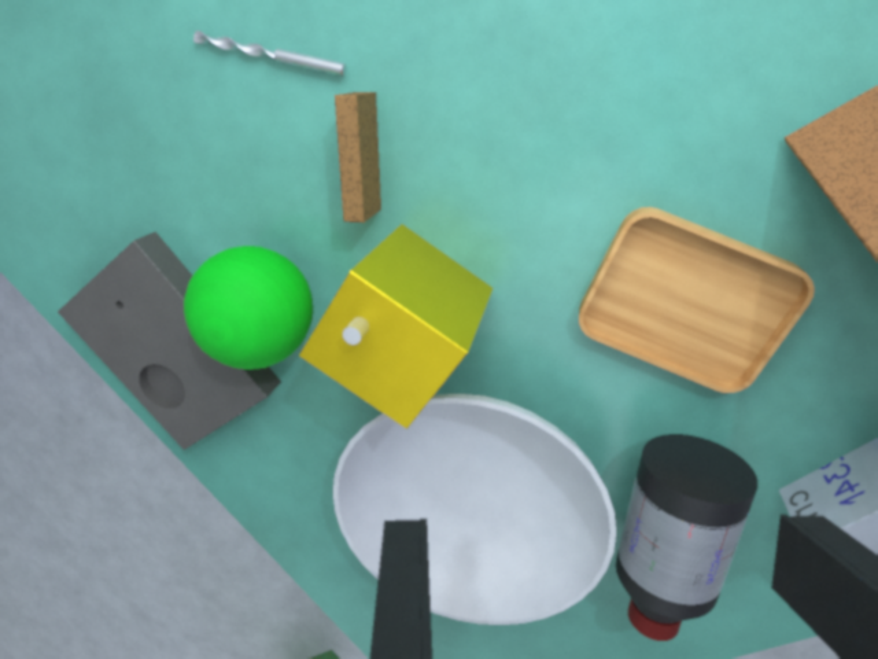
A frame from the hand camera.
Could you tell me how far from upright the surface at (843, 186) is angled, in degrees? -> 41
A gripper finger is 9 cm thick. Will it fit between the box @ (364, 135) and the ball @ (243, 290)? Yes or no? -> no
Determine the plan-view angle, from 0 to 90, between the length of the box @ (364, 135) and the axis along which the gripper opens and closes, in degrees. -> 89
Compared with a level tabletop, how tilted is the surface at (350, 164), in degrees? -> 0
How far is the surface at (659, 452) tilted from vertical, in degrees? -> 0
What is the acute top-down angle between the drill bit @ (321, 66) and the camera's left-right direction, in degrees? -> 11
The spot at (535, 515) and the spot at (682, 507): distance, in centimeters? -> 11
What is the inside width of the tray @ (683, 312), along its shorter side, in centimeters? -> 7
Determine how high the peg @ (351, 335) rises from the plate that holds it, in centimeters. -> 1
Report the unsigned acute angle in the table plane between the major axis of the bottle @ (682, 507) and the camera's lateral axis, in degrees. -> 87
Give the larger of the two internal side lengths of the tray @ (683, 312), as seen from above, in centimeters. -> 9
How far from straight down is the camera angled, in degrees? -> 28
